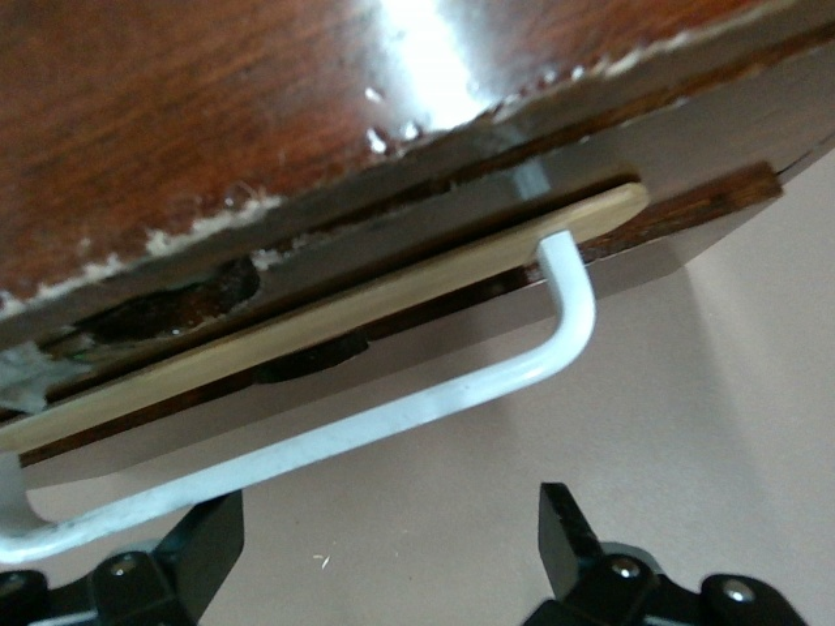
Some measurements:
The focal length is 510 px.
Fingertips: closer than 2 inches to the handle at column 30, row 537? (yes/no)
No.
